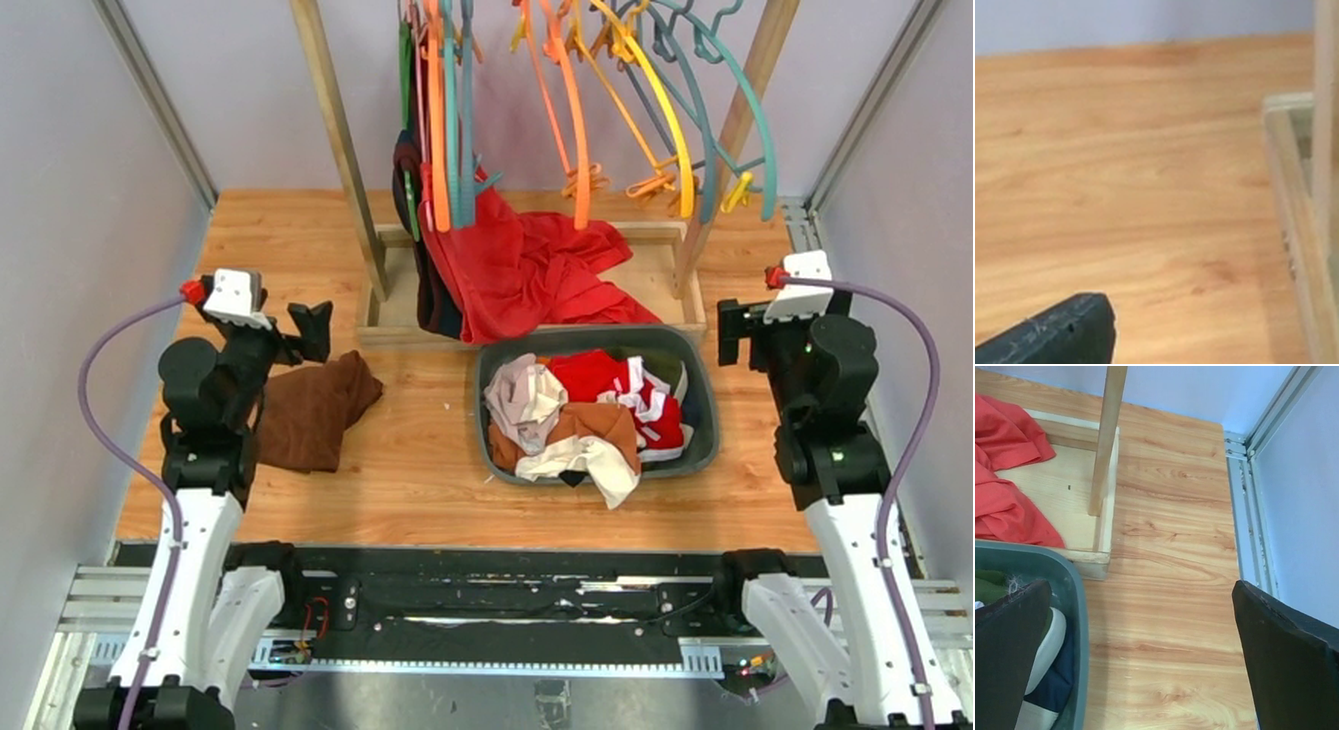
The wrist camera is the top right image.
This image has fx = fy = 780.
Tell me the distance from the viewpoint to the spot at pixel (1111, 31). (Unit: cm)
65.6
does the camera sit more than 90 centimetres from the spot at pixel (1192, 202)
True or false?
False.
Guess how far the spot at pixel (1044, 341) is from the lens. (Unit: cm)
12.4
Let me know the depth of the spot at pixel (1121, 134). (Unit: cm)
59.0
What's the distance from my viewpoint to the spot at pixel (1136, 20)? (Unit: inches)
25.5
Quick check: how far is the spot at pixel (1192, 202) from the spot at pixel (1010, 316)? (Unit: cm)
13.6
